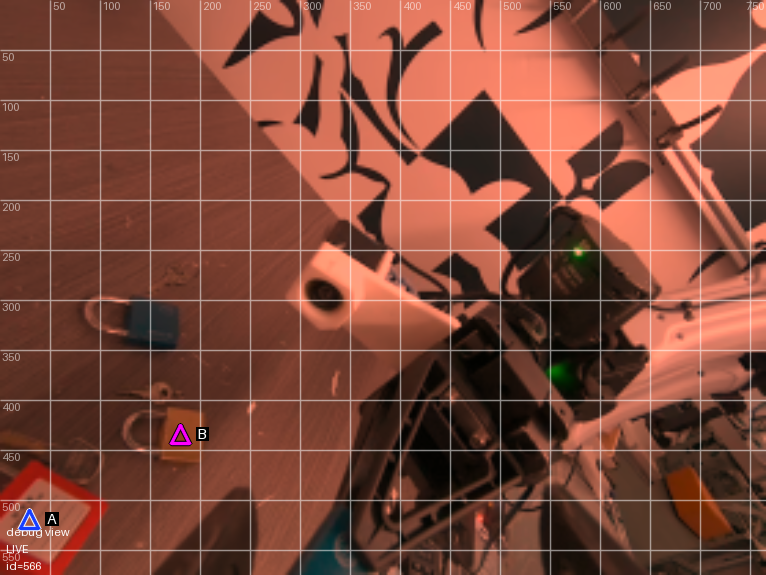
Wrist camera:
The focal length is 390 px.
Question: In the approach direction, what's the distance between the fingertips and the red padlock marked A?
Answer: 6.8 centimetres.

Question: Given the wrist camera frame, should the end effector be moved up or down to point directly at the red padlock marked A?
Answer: Down.

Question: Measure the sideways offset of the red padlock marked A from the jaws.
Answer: 18.0 centimetres to the left.

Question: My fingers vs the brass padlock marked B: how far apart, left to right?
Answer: 15.0 centimetres to the left.

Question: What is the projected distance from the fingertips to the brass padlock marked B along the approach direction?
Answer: 14.6 centimetres.

